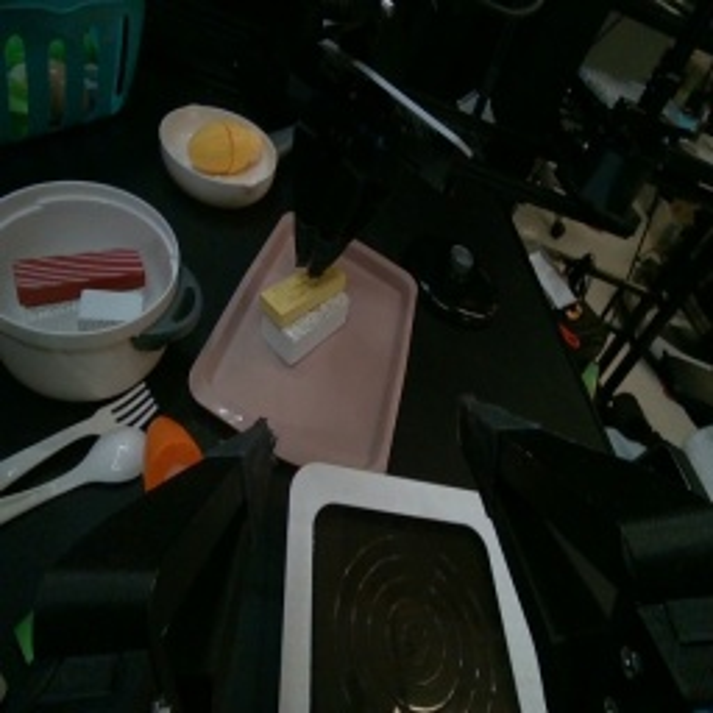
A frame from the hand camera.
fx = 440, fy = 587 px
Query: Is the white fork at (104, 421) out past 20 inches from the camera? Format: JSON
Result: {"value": false}
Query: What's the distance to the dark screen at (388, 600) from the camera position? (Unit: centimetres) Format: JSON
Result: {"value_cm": 23.1}
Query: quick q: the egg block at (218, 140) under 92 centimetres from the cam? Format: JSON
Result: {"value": true}
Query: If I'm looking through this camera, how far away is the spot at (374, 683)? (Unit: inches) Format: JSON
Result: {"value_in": 8.2}
